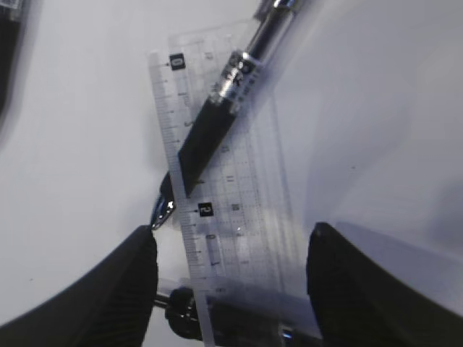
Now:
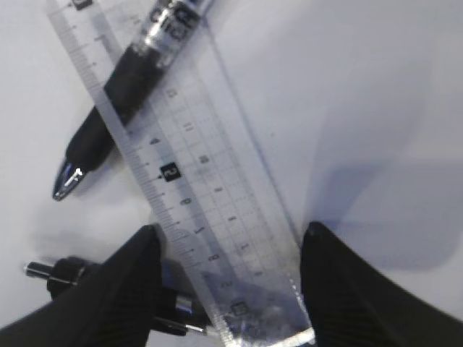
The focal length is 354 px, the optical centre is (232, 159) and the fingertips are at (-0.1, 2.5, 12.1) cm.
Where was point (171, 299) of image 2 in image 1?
[263, 323]
